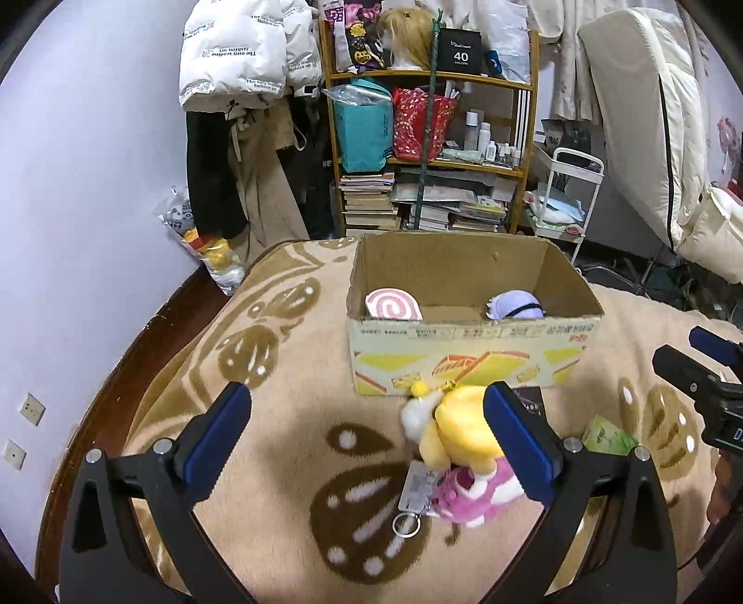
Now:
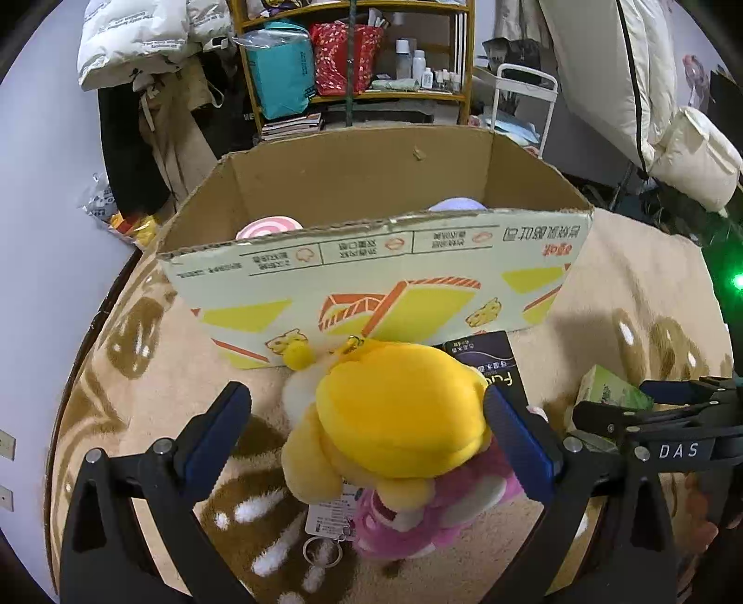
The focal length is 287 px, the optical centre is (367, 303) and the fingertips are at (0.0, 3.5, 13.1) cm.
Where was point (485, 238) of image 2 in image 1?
[538, 331]
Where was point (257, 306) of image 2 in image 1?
[401, 356]
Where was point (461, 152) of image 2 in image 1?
[524, 257]
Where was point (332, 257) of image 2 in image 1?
[459, 336]
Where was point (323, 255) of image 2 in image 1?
[455, 334]
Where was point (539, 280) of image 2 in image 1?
[564, 356]
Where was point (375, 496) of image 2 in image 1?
[462, 471]
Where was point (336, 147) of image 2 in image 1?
[444, 245]
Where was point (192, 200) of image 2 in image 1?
[353, 276]
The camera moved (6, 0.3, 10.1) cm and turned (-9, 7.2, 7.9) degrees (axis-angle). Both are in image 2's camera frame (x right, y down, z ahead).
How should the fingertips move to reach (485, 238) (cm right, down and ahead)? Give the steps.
In image 1: (538, 331)
Lens distortion: too large to triangulate
Depth ≈ 12.5 cm
Right of the camera ≈ 5.6 cm
Down from the camera ≈ -3.1 cm
Offset = (right, down, depth) - fingertips = (5.6, -3.1, 12.5) - (0.0, 3.5, 13.1) = (5.6, -6.6, -0.6) cm
Would the fingertips close on that exact spot? no
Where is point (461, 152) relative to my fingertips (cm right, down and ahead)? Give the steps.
In image 1: (524, 257)
Lens distortion: too large to triangulate
Depth ≈ 22.7 cm
Right of the camera ≈ 8.6 cm
Down from the camera ≈ -13.9 cm
Offset = (right, down, depth) - fingertips = (8.6, -13.9, 22.7) - (0.0, 3.5, 13.1) = (8.6, -17.4, 9.6) cm
Would the fingertips close on that exact spot? no
